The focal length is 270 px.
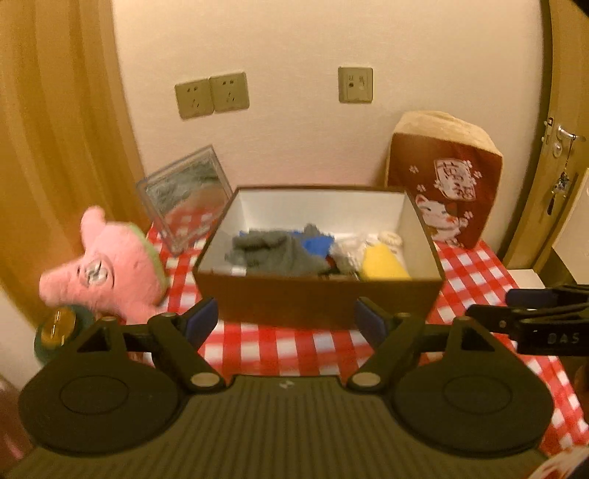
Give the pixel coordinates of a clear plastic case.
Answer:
(183, 195)

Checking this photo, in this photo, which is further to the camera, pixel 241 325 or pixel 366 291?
pixel 241 325

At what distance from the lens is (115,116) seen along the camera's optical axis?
1.663 feet

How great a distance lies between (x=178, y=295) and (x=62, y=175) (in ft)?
1.01

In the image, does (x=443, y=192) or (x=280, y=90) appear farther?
(x=280, y=90)

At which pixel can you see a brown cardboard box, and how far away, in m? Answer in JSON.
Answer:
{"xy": [316, 294], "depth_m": 0.352}

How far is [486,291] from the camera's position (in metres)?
0.41

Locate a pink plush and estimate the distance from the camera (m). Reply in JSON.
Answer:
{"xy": [110, 265], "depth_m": 0.361}

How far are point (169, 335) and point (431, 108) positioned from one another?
77.1 centimetres

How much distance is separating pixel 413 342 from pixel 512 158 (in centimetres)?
101.3

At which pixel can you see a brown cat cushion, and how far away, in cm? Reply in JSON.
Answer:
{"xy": [448, 184], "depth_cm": 45.9}

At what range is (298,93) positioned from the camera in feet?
1.92

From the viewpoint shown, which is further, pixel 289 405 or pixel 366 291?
pixel 366 291

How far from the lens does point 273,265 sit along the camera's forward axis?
452mm

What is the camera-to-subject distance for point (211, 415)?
48 mm

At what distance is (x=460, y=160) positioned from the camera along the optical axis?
16.52 inches

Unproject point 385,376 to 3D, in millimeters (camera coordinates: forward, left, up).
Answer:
(61, -25, -36)

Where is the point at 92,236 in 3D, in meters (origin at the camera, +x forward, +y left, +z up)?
(0.384, 0.329, -0.002)

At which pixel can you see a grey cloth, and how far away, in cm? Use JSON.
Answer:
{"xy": [272, 252], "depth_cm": 46.1}

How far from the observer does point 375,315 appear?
0.11 metres

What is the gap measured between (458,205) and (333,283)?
33.7cm

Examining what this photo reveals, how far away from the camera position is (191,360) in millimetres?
68
